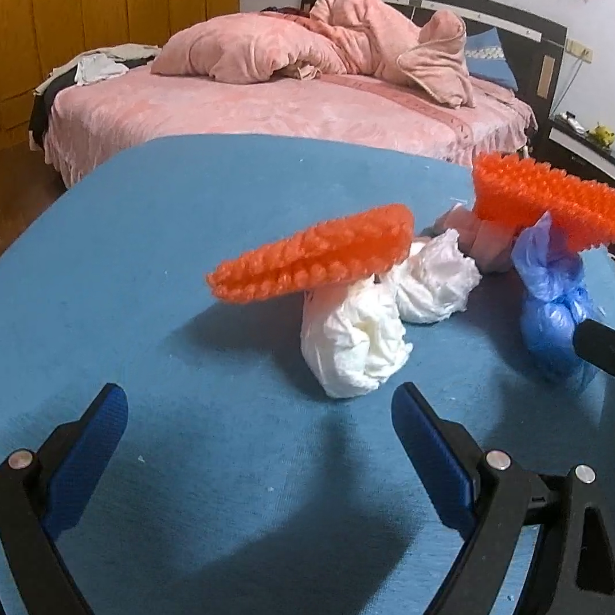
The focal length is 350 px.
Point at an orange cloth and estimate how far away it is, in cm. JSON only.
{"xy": [351, 248], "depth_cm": 10.4}
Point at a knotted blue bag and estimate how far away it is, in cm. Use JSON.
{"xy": [558, 302], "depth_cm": 14.0}
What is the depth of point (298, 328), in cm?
18.1
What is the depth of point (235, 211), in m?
0.259
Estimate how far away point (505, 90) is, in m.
1.231
